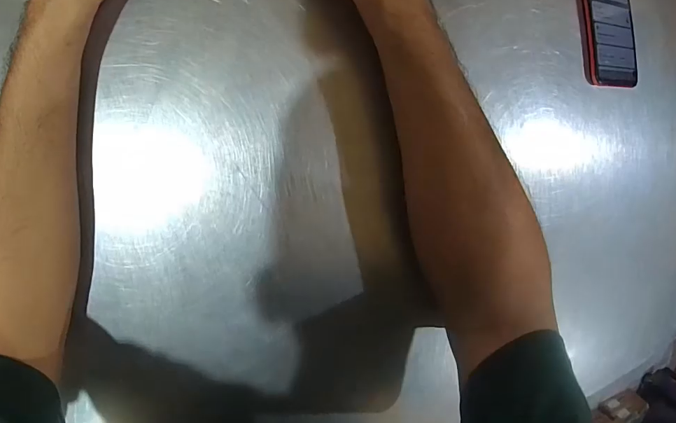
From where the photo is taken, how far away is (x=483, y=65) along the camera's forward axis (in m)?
0.316

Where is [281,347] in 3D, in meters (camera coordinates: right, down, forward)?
(-0.039, 0.104, 0.319)

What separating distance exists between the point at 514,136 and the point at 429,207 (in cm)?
11.6

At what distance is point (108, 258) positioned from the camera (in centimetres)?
27.0

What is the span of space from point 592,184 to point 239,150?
1.092 feet

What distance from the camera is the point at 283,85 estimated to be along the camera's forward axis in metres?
0.276

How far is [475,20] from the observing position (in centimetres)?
30.9

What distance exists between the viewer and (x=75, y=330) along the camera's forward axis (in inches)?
10.66

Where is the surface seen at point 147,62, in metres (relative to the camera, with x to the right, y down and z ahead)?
(-0.120, -0.096, 0.247)

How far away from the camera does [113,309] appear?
0.276 metres

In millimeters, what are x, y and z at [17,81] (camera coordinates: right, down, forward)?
(-166, -67, 173)

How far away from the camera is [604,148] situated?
0.365 metres

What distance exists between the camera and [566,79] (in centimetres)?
33.8

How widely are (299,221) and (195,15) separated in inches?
6.17

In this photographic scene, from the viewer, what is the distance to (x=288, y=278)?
310 mm
